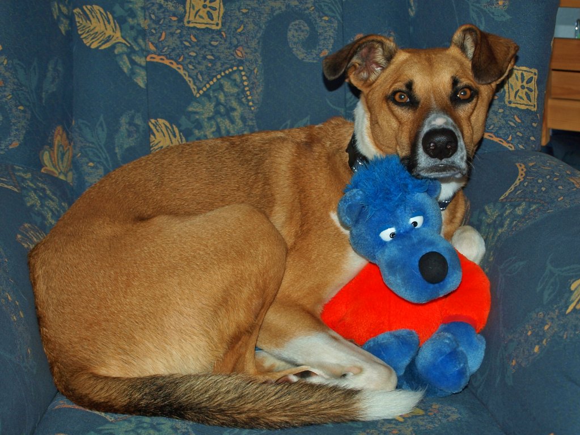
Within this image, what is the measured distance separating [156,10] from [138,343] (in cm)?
183

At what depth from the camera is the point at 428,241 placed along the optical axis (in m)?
2.15

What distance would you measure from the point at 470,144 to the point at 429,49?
1.99 feet

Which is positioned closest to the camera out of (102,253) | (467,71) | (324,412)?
(324,412)

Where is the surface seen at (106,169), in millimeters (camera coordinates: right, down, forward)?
(-1005, -261, 3112)

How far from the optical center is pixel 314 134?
3006 mm

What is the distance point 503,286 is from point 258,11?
1901mm

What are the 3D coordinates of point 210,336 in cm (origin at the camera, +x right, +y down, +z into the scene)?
(-31, 47, 223)

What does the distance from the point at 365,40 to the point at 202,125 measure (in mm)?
1001

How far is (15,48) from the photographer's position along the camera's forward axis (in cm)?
280

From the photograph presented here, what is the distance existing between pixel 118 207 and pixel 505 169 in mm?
1854

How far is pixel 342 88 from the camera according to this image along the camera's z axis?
3174 millimetres

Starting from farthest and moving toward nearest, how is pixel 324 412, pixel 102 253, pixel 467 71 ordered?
pixel 467 71, pixel 102 253, pixel 324 412

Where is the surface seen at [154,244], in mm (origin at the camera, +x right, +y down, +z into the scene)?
(-566, 114, 2367)

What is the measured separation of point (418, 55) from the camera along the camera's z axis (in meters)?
2.76

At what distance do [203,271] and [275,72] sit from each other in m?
1.31

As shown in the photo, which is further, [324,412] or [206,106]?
[206,106]

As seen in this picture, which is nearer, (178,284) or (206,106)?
(178,284)

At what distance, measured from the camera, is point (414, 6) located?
3193 millimetres

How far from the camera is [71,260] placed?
2.31 meters

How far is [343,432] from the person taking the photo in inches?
76.5

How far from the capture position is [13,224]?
2465mm

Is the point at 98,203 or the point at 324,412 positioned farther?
the point at 98,203
